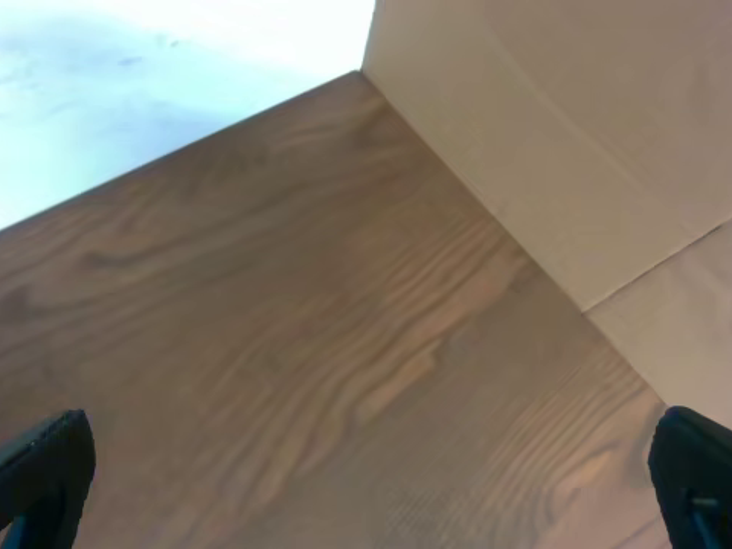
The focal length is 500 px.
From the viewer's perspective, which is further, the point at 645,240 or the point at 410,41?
the point at 410,41

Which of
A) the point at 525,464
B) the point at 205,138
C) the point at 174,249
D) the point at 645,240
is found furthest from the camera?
the point at 205,138

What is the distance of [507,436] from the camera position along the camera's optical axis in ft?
1.549

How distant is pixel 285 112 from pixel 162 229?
203mm

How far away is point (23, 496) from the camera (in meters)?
0.073

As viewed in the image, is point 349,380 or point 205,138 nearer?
point 349,380

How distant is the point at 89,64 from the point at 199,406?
300 mm

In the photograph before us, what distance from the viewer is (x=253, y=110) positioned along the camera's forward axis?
1.887ft

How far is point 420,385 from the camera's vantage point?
1.576 ft

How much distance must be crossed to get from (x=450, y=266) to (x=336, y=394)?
0.186 metres

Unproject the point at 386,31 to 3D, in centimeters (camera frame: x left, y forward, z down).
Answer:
(-2.4, 55.4, -27.4)

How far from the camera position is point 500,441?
1.541 feet

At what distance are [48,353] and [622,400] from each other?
55.6 centimetres

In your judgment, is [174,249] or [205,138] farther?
[205,138]

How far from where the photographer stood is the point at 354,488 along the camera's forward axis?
43.4 cm

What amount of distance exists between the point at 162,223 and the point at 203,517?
28.1 centimetres

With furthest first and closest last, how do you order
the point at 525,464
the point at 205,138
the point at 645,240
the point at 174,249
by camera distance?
1. the point at 205,138
2. the point at 174,249
3. the point at 525,464
4. the point at 645,240

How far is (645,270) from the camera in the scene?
436 mm

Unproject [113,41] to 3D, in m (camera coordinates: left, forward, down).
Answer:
(0.203, 0.402, -0.188)

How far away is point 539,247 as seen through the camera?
535 millimetres

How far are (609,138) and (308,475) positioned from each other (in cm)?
38.1

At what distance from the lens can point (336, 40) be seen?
565 millimetres

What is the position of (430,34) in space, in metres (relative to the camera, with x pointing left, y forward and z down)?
(-0.066, 0.497, -0.244)
